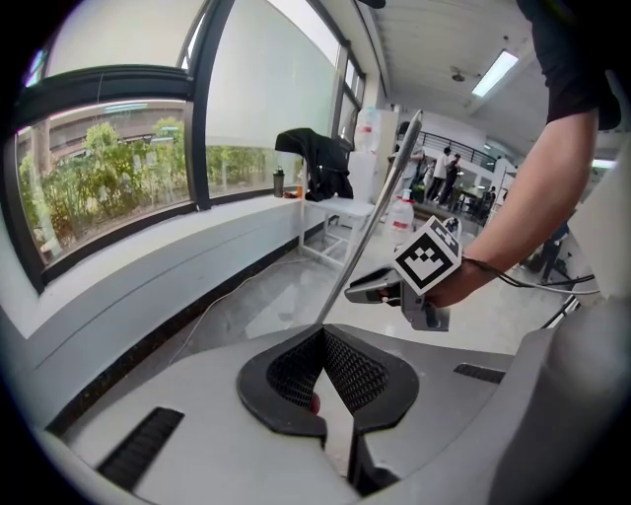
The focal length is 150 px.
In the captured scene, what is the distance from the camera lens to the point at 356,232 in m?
0.816

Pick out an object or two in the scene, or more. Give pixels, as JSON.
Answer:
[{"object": "broom handle", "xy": [380, 207]}]

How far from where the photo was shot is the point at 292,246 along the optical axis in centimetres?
115.7

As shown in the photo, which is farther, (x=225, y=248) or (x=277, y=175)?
(x=277, y=175)

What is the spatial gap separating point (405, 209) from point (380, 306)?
3.486 feet

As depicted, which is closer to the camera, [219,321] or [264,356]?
[264,356]

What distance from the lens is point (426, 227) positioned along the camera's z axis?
0.151 m

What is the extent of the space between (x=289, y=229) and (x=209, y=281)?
622 millimetres

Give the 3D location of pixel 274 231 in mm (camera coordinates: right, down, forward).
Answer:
(-278, -131, 906)

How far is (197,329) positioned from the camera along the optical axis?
1.655ft

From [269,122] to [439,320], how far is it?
1.399 m

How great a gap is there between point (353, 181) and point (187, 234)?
147.3 cm

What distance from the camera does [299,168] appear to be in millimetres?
1368

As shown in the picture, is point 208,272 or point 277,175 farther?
point 277,175

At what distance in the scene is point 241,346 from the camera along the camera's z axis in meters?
0.074

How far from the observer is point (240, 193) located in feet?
2.894

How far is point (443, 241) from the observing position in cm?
14.2

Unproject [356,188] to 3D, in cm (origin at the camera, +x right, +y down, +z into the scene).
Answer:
(38.9, -66.3, 146.5)
